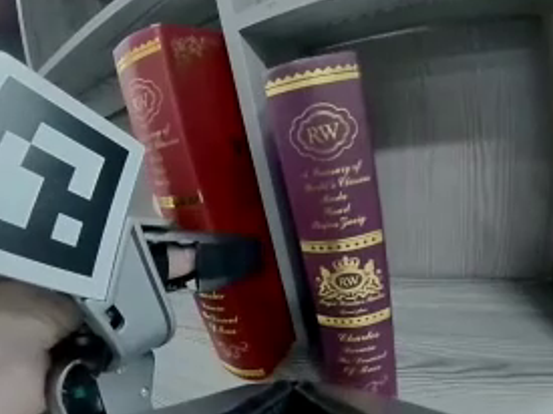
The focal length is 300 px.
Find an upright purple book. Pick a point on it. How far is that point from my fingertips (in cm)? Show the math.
Where the fingertips would meet: pixel (284, 374), depth ≈ 10.7 cm
Upright purple book: pixel (334, 220), depth ≈ 14.0 cm
Forward = object depth - fingertip depth = 14.0 - 10.7 = 3.3 cm
Right of the fingertips ≈ 2.2 cm
Down from the fingertips ≈ -5.8 cm
Distance = √(forward² + right² + down²) = √(3.3² + 2.2² + (-5.8)²) = 7.0 cm
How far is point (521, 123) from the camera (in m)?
0.237
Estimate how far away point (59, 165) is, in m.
0.081
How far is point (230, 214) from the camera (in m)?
0.205
